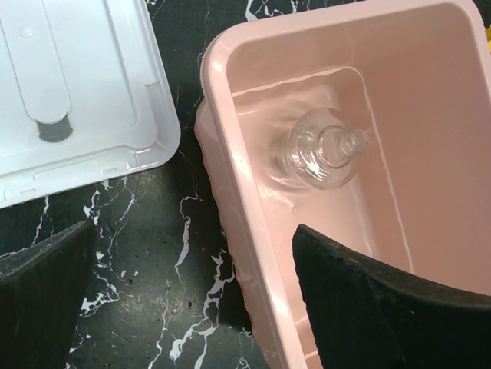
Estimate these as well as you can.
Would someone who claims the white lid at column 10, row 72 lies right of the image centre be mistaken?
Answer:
yes
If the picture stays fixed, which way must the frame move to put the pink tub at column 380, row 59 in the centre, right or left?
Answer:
right
